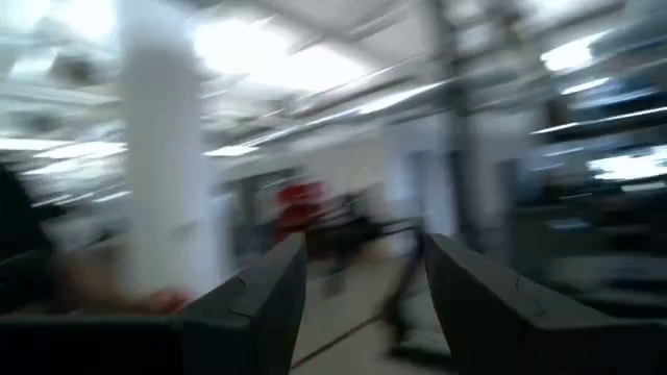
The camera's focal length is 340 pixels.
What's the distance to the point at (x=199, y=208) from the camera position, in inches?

95.4 inches.

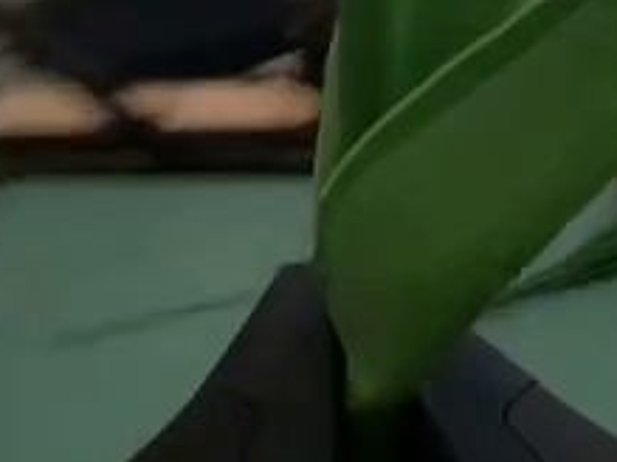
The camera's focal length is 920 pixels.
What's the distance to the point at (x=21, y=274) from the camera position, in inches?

26.4 inches.

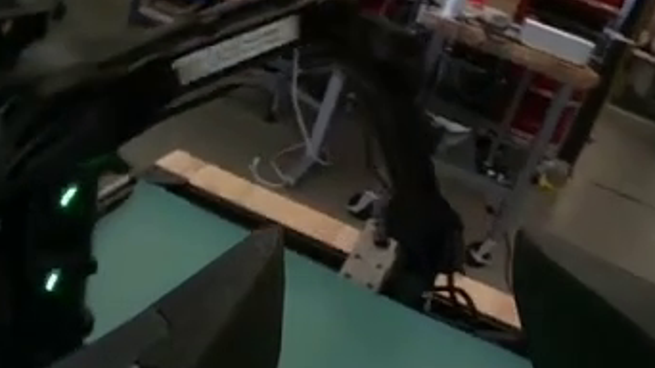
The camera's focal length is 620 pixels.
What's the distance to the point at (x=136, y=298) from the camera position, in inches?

25.2 inches.

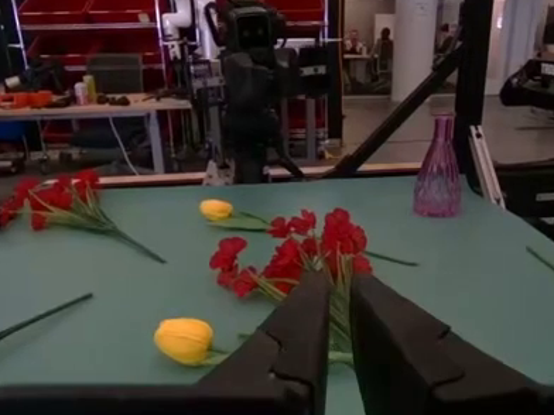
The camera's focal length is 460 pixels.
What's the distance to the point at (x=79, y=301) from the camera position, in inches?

18.6 inches.

